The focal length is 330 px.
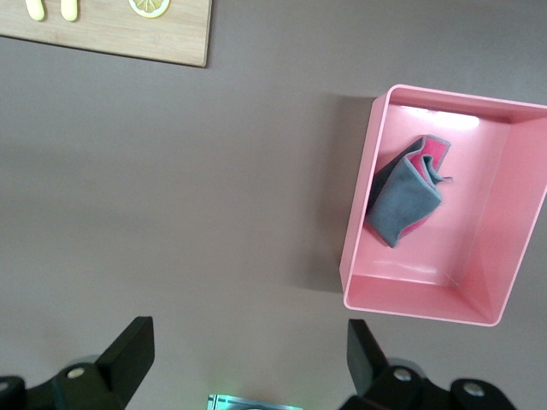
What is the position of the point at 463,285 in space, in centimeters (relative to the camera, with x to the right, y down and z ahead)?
(33.5, 14.1, 58.4)

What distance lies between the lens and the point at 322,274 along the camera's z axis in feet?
1.947

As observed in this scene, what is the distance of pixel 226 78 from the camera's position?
509 millimetres

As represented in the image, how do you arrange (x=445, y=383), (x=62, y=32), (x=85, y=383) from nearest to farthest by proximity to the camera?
(x=85, y=383)
(x=62, y=32)
(x=445, y=383)

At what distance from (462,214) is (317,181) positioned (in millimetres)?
257

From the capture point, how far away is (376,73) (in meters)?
0.504

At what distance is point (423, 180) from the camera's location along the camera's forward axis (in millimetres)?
463

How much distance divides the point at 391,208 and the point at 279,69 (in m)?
0.271

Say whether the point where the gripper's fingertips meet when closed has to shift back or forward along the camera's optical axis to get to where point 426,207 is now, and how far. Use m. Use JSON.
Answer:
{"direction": "forward", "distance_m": 0.305}

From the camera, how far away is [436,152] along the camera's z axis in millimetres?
519

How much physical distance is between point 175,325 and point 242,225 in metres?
0.240

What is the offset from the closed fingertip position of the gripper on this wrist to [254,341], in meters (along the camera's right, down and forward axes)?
(-0.030, 0.199, 0.468)

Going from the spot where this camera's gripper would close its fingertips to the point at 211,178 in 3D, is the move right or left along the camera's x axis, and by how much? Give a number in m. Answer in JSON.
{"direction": "left", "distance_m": 0.096}

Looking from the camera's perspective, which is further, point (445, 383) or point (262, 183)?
point (445, 383)

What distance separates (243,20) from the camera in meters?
0.487

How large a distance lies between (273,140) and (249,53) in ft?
0.443

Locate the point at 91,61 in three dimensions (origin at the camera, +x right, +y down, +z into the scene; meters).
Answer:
(-0.284, -0.224, 0.504)

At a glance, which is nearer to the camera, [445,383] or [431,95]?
[431,95]

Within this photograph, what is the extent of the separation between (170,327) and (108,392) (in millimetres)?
582

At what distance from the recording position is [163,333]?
0.629 m

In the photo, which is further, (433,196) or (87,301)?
(87,301)

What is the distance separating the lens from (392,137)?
0.529 m

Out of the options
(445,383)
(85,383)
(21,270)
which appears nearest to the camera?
(85,383)

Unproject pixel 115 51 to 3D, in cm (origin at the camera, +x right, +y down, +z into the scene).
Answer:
(-24.0, -23.3, 49.3)

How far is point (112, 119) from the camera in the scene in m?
0.526

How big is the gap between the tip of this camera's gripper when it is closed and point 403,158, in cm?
39.6

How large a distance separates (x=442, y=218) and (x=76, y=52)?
0.646 metres
